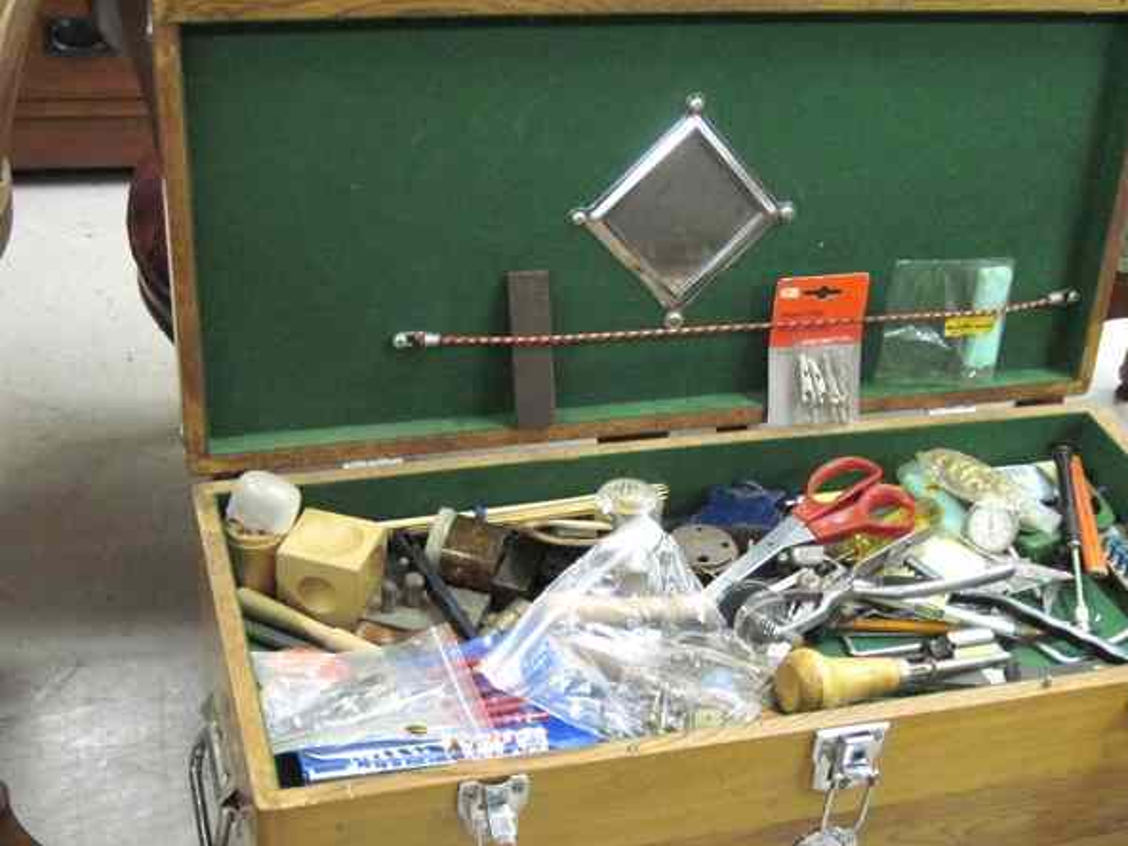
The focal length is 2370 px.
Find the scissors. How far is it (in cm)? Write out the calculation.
Pixel: (829, 517)
Edge pixels: (705, 591), (902, 488)
Size in the image = sqrt((902 - 705)^2 + (591 - 488)^2) = 222 px
Actual size ≈ 13.8 cm
Distance from the camera = focal length * actual size / size in the image = 2370 * 13.8 / 222 = 147.3 cm
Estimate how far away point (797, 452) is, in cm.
150.9
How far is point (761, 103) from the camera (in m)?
1.406
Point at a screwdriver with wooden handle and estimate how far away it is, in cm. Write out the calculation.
Pixel: (860, 677)
Edge pixels: (774, 686), (1010, 660)
Size in the image = sqrt((1010 - 774)^2 + (686 - 660)^2) = 237 px
Actual size ≈ 13.0 cm
Distance from the camera = focal length * actual size / size in the image = 2370 * 13.0 / 237 = 130.0 cm
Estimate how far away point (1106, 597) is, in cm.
149.8
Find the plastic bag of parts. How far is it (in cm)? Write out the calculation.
Pixel: (629, 646)
Edge pixels: (519, 627), (766, 665)
Size in the image = sqrt((766 - 519)^2 + (665 - 627)^2) = 250 px
Actual size ≈ 14.4 cm
Distance from the camera = focal length * actual size / size in the image = 2370 * 14.4 / 250 = 136.5 cm
